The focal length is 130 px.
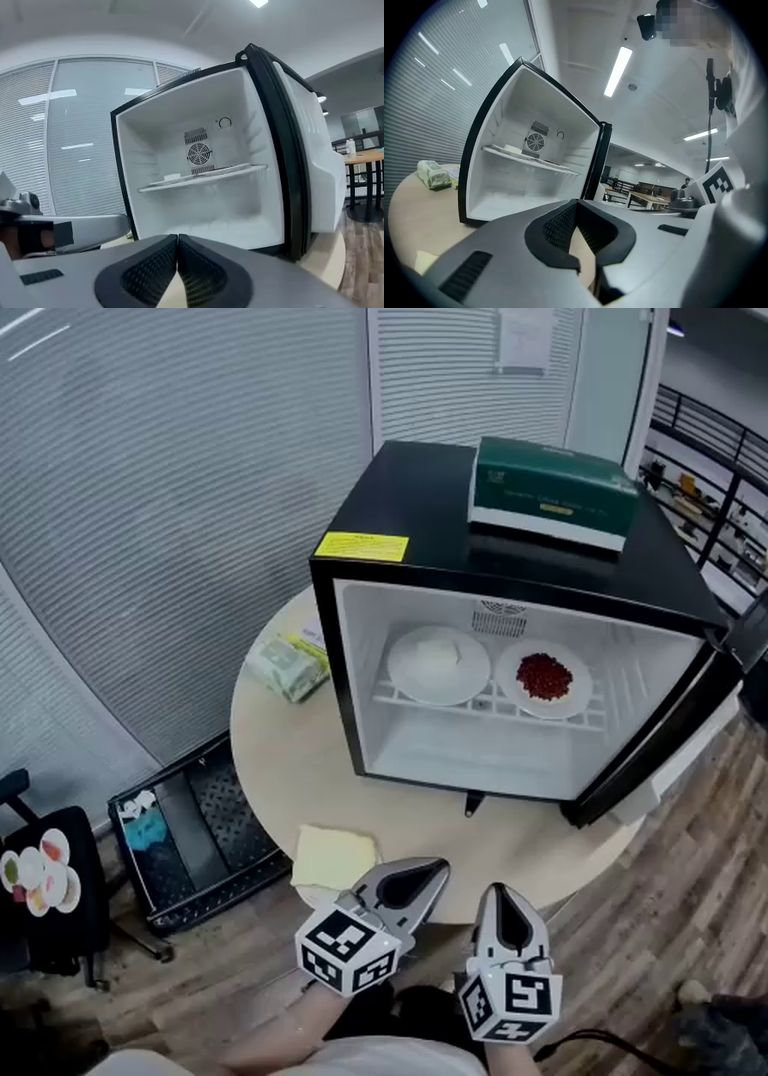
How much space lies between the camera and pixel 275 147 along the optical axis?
10.02 inches

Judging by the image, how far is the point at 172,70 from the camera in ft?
5.296

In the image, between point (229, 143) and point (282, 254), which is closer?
point (282, 254)

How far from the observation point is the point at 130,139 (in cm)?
39.7

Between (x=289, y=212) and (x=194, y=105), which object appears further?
(x=194, y=105)

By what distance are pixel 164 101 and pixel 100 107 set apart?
3.391ft

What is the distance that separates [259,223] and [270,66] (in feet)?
1.296

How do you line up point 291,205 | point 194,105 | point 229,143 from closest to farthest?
point 291,205 < point 194,105 < point 229,143

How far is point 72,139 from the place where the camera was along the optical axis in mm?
811

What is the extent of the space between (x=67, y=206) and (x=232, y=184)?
1.137m

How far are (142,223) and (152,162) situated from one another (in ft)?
0.754

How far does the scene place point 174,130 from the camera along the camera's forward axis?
0.533 meters

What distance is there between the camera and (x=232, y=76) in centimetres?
30.3

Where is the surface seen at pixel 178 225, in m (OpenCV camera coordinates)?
(-0.049, 0.267, 0.437)

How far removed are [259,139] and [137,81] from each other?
1.457 meters

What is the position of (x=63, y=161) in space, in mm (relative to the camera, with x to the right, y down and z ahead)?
(-987, 24, 741)

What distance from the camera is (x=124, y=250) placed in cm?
6.1

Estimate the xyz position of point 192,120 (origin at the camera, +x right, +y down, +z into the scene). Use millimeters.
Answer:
(1, -131, 513)

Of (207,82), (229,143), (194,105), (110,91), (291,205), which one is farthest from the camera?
(110,91)

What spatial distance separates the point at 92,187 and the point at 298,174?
117.0cm

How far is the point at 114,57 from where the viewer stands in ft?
3.854

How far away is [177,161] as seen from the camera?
521 millimetres

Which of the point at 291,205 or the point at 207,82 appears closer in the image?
the point at 291,205
